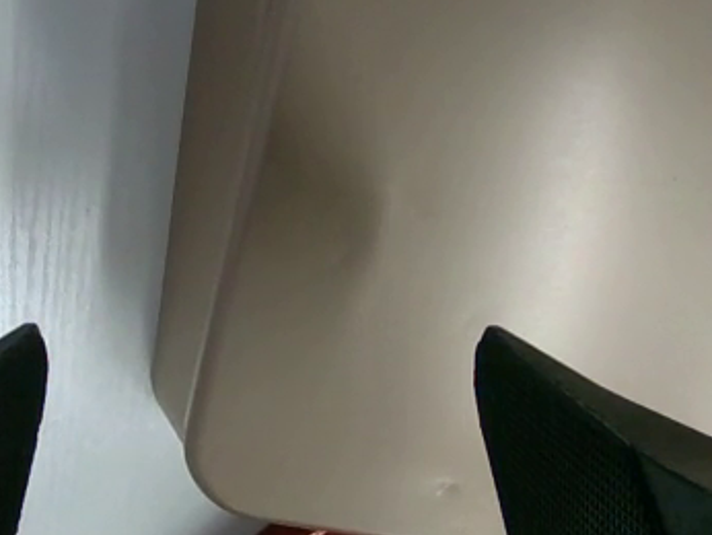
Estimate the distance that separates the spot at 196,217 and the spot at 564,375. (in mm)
136 millimeters
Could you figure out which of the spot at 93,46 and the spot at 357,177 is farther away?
The spot at 93,46
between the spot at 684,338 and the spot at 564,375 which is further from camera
The spot at 684,338
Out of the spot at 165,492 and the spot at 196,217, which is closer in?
The spot at 196,217
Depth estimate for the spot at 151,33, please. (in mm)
235 millimeters
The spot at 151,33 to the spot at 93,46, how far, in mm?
18 millimeters
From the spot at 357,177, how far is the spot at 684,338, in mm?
91 millimeters
